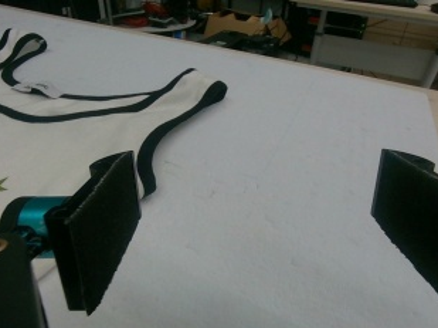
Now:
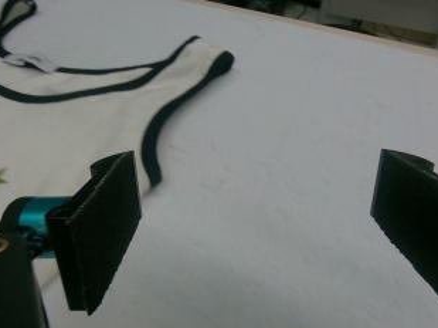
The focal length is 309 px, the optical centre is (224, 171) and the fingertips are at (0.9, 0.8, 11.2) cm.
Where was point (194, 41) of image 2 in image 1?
[190, 72]
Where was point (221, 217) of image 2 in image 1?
[212, 223]
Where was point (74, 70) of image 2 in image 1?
[77, 96]
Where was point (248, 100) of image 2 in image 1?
[240, 123]
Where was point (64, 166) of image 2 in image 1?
[63, 175]
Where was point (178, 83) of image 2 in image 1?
[174, 107]
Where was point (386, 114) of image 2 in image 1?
[369, 136]
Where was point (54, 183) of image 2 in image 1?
[53, 190]
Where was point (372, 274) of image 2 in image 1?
[358, 275]
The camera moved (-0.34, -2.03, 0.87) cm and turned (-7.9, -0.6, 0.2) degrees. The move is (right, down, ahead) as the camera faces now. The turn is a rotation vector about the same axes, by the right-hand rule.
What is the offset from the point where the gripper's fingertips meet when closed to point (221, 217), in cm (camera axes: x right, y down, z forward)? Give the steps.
In image 1: (212, 223)
Lens distortion: small
Without the rotation = (212, 223) rotated by (7.9, 0.6, -0.2) degrees = (215, 180)
Disparity in y = 180 - 217 = -37 px
Pixels from centre = 180 - 171 = 9 px
Depth = (focal length × move down - pixels from centre × move ahead) / disparity = (309 × (-2.03) - 9 × 0.87) / (-37) = (-627.27 - 7.83) / (-37) = -635.1 / (-37) = 17.2 cm
Right of the camera = (x - centre x) × depth / focal length = (221 - 224) × 17.2 / 309 = -0.2 cm
Down from the camera = (y - centre y) × depth / focal length = (217 - 171) × 17.2 / 309 = 2.6 cm
From the fingertips = (right, down, depth) - fingertips = (-0.2, 2.6, 17.2) - (0.9, 0.8, 11.2) = (-1.1, 1.8, 6.0) cm
Between the fingers? no
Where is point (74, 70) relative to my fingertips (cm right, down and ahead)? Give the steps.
In image 1: (77, 96)
Lens distortion: small
Without the rotation = (77, 96) rotated by (7.9, 0.6, -0.2) degrees = (74, 50)
Disparity in y = 50 - 70 = -20 px
Pixels from centre = 50 - 171 = -121 px
Depth = (focal length × move down - pixels from centre × move ahead) / disparity = (309 × (-2.03) - (-121) × 0.87) / (-20) = (-627.27 - (-105.27)) / (-20) = -522 / (-20) = 26.1 cm
Right of the camera = (x - centre x) × depth / focal length = (74 - 224) × 26.1 / 309 = -12.7 cm
Down from the camera = (y - centre y) × depth / focal length = (70 - 171) × 26.1 / 309 = -8.5 cm
From the fingertips = (right, down, depth) - fingertips = (-12.7, -8.5, 26.1) - (0.9, 0.8, 11.2) = (-13.6, -9.3, 14.9) cm
Between the fingers? no
